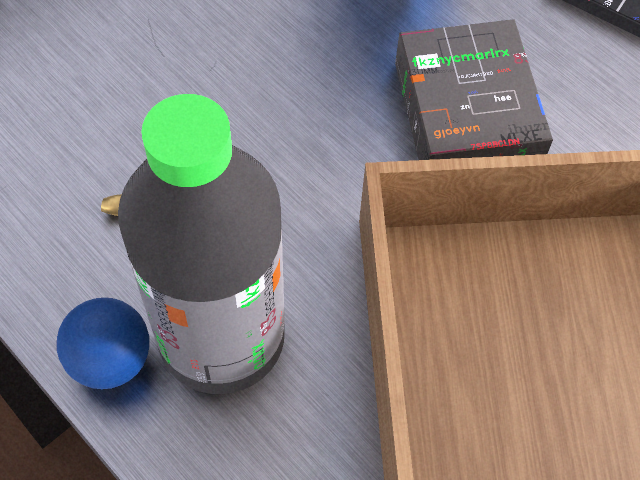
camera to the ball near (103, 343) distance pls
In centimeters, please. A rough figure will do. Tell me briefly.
About 46 cm from the camera.
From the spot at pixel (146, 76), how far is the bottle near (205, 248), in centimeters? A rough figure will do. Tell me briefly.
Roughly 23 cm in a straight line.
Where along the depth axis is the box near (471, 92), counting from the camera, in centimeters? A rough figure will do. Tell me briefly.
54 cm or so.
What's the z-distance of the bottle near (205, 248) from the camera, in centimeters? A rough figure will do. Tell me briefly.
The camera is 37 cm from the bottle near (205, 248).
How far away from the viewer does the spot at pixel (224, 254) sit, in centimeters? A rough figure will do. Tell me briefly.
The camera is 38 cm from the spot at pixel (224, 254).
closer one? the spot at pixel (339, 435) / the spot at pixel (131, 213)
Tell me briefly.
The spot at pixel (131, 213), I think.
